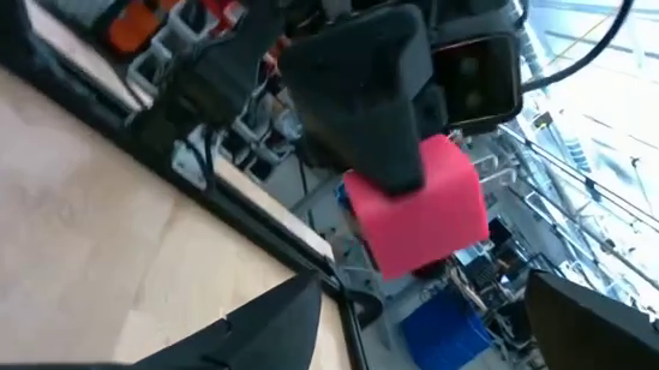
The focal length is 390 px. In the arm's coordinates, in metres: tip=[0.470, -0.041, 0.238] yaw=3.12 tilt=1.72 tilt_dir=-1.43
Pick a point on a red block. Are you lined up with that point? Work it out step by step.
Red block: pixel (424, 224)
Where the gripper would land, going straight down: below the image
Error right in the image ~ -0.010 m
Error up in the image ~ 0.013 m
Image right, in the arm's axes = (cos(yaw), sin(yaw)) = (cos(3.12), sin(3.12)) = (-1.000, 0.022)
Image up, in the arm's axes = (-sin(yaw), cos(yaw)) = (-0.022, -1.000)
Move = error right * image right + error up * image up = -0.010 * (-1.000, 0.022) + 0.013 * (-0.022, -1.000) = (0.010, -0.013) m
Goal = tip + move = (0.470, -0.041) + (0.010, -0.013) = (0.480, -0.054) m
Distance to move = sqrt(0.010**2 + (-0.013)**2) = 0.016 m
Lined up (within 0.02 m)? 0.016 < 0.02, so yes
